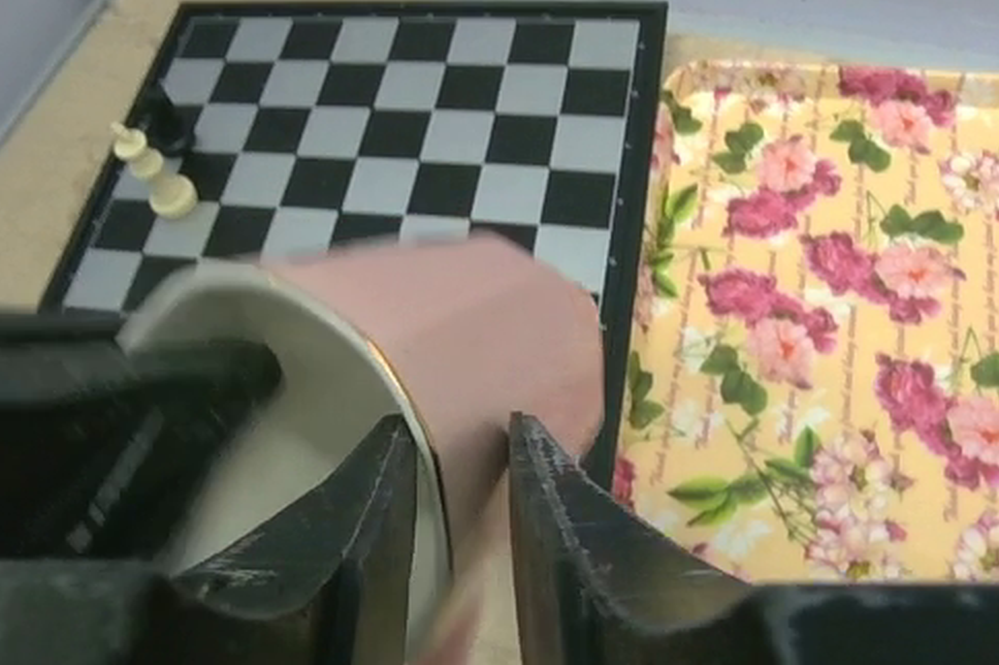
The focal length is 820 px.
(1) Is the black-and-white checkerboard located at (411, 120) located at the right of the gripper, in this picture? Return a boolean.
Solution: false
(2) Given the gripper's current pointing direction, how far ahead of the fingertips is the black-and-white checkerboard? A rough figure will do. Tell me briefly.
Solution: About 300 millimeters.
